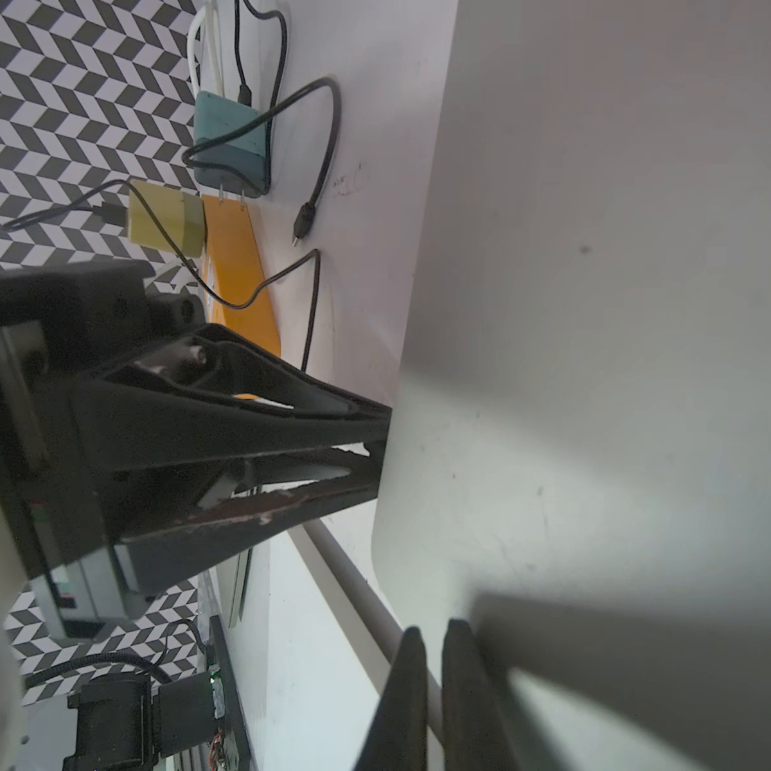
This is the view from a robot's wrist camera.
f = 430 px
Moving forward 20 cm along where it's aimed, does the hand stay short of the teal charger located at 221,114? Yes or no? yes
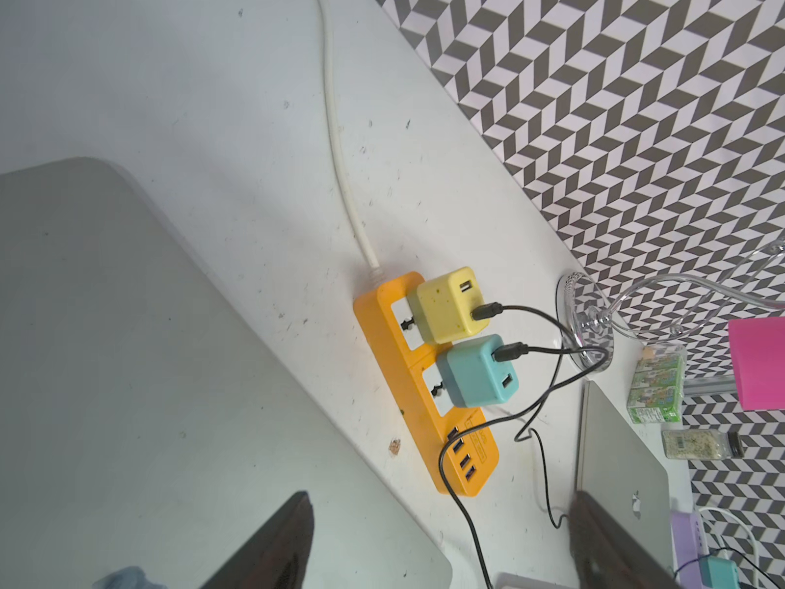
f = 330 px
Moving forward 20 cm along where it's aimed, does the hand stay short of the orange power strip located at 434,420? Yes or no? no
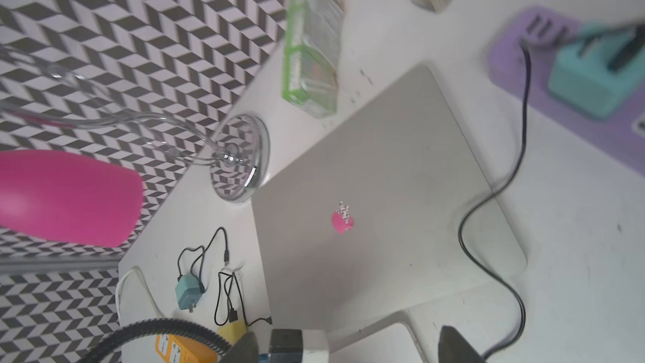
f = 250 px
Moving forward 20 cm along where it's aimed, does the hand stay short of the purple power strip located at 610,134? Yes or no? no
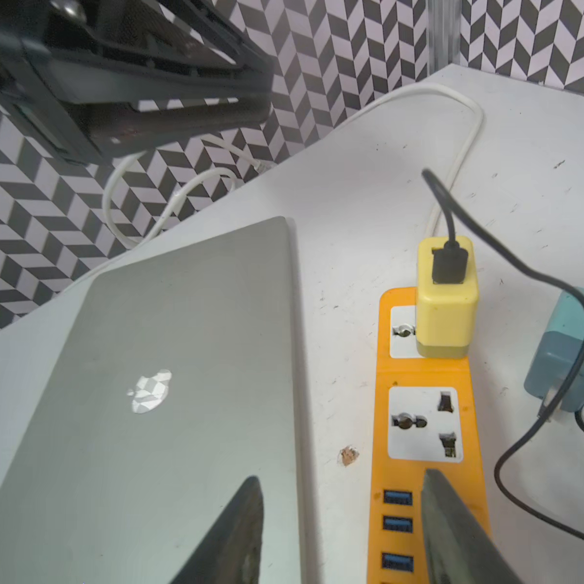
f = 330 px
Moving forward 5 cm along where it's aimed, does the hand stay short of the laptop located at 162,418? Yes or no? yes
